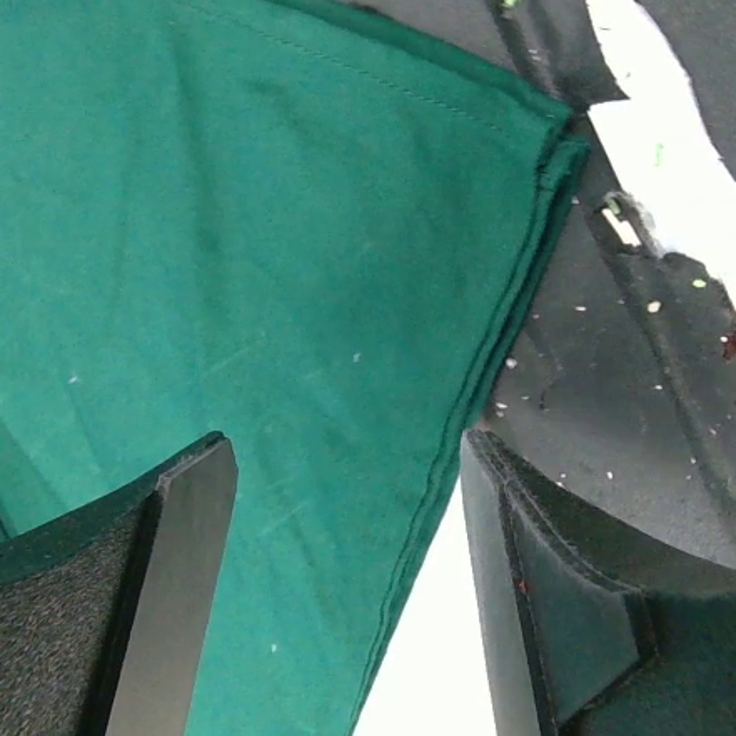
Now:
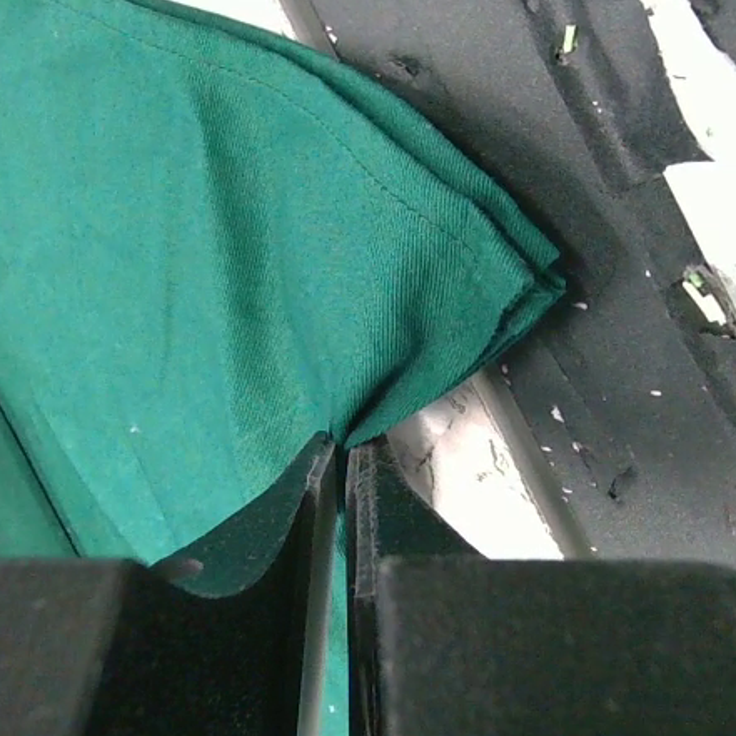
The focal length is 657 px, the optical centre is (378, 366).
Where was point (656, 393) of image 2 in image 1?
[581, 308]
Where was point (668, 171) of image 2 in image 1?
[592, 110]
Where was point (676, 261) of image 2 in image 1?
[598, 189]
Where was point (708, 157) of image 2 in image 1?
[626, 96]
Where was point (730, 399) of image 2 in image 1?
[641, 311]
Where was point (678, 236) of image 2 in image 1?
[600, 167]
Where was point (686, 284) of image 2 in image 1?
[606, 211]
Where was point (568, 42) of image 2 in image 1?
out of view
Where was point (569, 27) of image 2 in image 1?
out of view
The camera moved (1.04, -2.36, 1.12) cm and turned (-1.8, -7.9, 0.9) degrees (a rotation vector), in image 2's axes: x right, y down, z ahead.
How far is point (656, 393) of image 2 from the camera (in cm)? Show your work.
In image 1: (581, 308)
Lens distortion: small
Without the rotation = (581, 308) rotated by (1.8, 7.9, -0.9) degrees = (685, 279)
Shift in y = 279 − 393 = -114 px
Pixels from centre = 279 − 366 = -87 px
Depth = (focal length × move down − pixels from centre × move ahead) / shift = (657 × (-2.36) − (-87) × 1.12) / (-114) = (-1550.52 − (-97.44)) / (-114) = -1453.08 / (-114) = 12.7 cm
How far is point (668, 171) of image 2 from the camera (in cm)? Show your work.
In image 1: (592, 110)
Lens distortion: small
Without the rotation = (592, 110) rotated by (1.8, 7.9, -0.9) degrees = (697, 66)
Shift in y = 66 − 171 = -105 px
Pixels from centre = 66 − 366 = -300 px
Depth = (focal length × move down − pixels from centre × move ahead) / shift = (657 × (-2.36) − (-300) × 1.12) / (-105) = (-1550.52 − (-336)) / (-105) = -1214.52 / (-105) = 11.6 cm
